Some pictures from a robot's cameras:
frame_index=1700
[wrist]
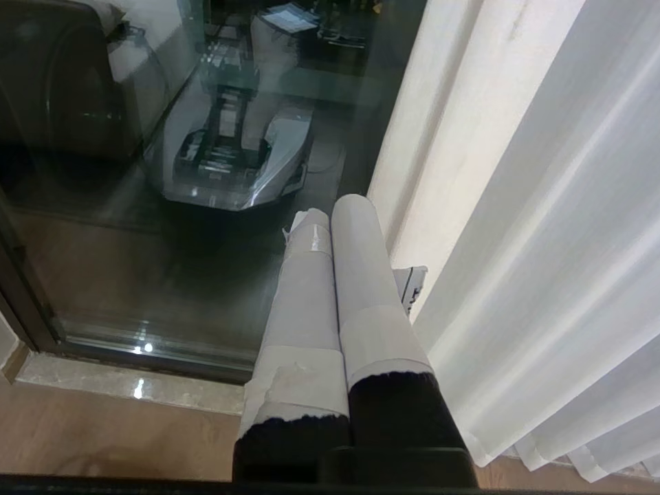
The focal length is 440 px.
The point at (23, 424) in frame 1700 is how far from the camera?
About 43.0 inches
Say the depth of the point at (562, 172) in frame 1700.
About 22.1 inches
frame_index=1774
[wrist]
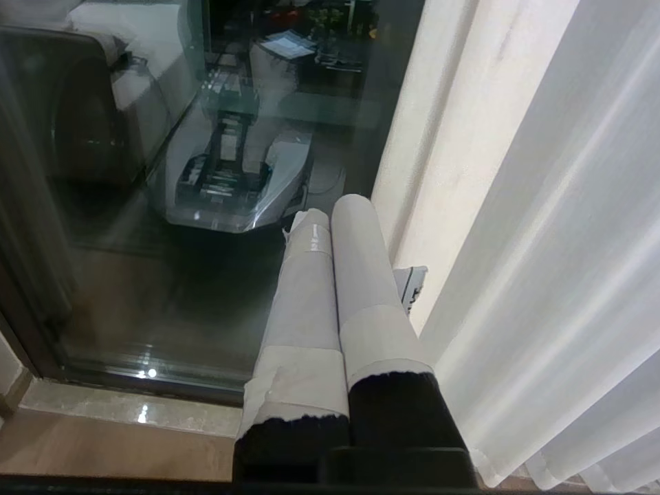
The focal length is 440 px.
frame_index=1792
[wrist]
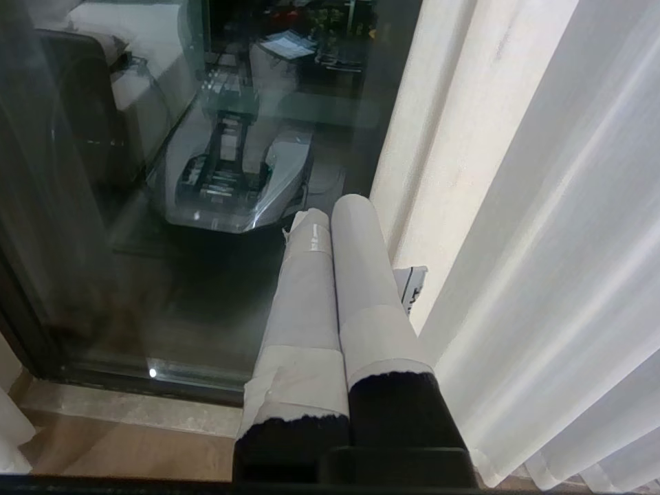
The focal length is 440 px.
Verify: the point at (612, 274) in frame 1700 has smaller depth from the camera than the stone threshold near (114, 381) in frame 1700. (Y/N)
Y
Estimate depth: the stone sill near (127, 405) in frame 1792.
About 46.7 inches
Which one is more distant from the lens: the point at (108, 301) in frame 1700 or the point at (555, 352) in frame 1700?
The point at (108, 301) in frame 1700
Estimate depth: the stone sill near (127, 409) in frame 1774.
About 46.5 inches
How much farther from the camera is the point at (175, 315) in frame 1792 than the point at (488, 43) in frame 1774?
25.4 inches
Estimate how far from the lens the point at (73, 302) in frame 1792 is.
About 39.0 inches
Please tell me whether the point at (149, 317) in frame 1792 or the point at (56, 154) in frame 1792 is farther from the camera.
The point at (149, 317) in frame 1792
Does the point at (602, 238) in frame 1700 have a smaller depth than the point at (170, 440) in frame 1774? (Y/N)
Y
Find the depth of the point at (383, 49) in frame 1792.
About 21.9 inches
